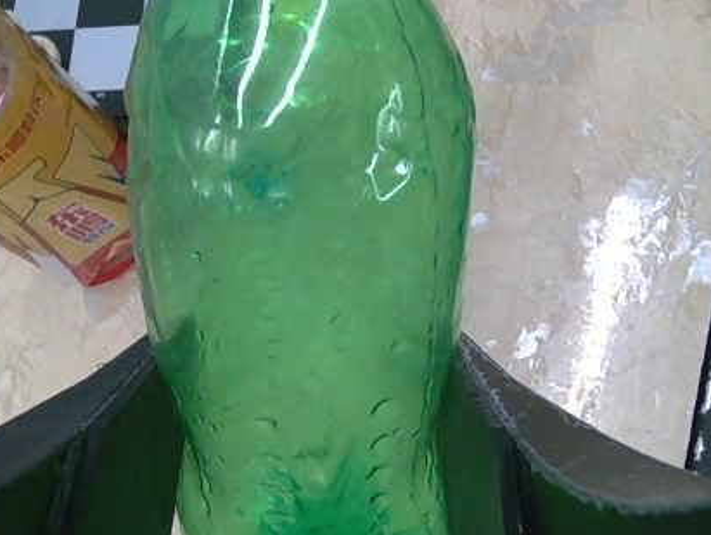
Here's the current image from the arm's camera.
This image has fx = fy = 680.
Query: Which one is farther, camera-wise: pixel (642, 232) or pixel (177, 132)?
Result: Pixel (642, 232).
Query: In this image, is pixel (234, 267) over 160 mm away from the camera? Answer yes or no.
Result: No.
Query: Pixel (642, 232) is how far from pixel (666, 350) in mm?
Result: 53 mm.
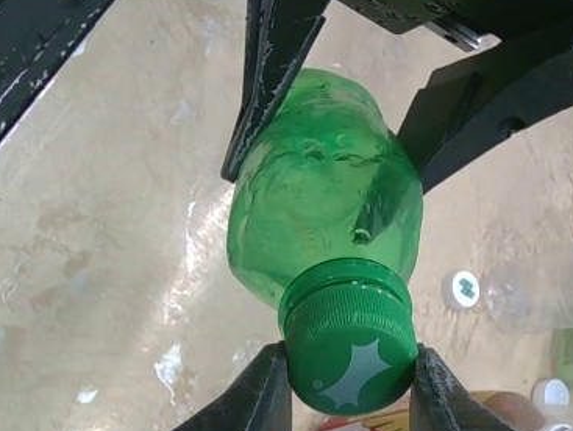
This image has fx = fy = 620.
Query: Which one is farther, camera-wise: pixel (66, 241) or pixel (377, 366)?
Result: Pixel (66, 241).
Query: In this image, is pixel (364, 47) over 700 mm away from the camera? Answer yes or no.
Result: No.
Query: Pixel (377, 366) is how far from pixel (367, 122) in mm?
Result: 94 mm.
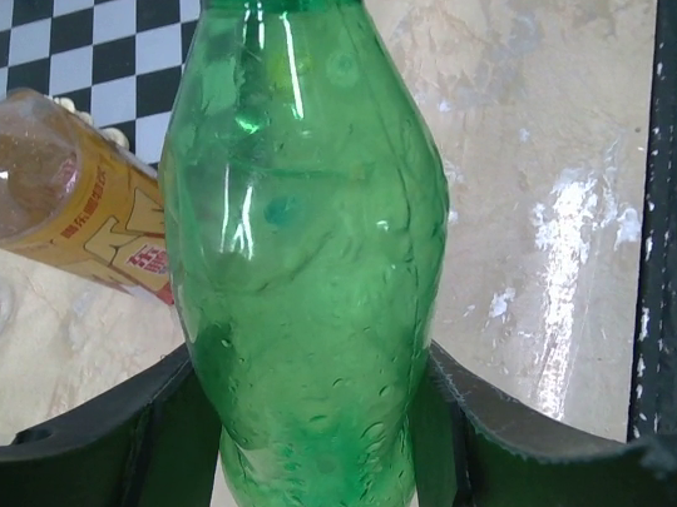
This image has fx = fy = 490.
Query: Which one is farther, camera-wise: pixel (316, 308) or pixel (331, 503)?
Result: Pixel (331, 503).
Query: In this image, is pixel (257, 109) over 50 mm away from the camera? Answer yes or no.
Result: Yes.
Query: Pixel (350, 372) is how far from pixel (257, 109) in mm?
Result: 48 mm.
